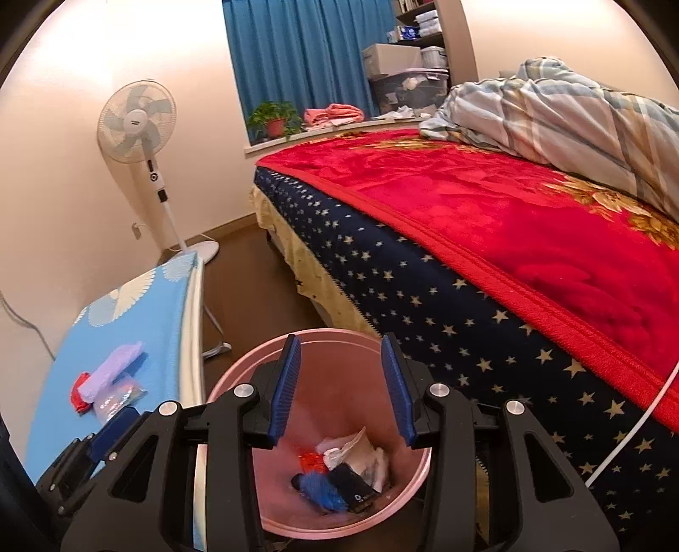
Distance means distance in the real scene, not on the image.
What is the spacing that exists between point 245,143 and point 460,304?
1.620 m

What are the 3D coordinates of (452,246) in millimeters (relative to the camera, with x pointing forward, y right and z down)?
(189, 88, -25)

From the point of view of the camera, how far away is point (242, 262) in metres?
1.281

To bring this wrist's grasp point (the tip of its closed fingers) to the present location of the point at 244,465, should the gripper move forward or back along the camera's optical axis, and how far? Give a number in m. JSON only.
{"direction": "back", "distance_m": 0.081}

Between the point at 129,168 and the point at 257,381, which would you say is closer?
the point at 257,381

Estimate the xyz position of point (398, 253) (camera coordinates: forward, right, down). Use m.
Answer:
(0.228, 0.053, -0.023)

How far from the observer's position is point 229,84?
1.134 m

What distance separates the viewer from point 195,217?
1430mm

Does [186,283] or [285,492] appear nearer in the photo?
[285,492]

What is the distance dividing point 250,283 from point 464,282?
105.6 cm

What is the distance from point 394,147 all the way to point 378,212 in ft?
1.494

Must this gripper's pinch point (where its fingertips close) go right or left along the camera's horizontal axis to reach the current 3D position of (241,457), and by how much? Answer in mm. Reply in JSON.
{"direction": "left", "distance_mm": 25}

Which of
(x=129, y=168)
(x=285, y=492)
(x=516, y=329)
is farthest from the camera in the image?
(x=129, y=168)

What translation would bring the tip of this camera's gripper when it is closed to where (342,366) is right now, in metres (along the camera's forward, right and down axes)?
(0.206, 0.003, 0.080)

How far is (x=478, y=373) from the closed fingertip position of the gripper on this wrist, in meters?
0.110

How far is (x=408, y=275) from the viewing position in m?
0.214

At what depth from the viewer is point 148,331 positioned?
36.9 centimetres

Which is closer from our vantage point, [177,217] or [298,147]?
[298,147]

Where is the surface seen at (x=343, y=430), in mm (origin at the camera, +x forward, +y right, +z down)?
(419, 8, 275)

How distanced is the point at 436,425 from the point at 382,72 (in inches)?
98.01

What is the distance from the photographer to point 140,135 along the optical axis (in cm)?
84.4

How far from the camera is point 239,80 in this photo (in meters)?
1.558

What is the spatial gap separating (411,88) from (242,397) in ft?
7.652

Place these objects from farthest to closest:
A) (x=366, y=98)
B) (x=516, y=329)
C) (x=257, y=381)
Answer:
1. (x=366, y=98)
2. (x=516, y=329)
3. (x=257, y=381)

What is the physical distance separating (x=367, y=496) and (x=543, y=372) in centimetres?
33.0

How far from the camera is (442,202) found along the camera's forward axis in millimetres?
248

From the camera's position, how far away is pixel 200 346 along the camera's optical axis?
0.340 meters
